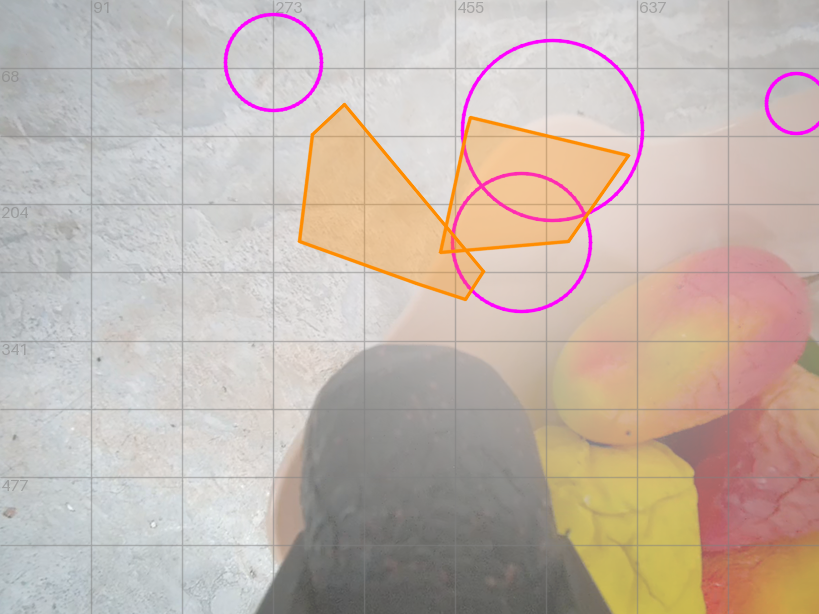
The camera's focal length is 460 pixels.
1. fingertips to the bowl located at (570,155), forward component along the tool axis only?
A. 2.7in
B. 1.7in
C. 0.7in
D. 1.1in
A
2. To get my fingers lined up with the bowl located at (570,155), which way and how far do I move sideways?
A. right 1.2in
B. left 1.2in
A
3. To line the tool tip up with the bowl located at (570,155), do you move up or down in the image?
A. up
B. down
A
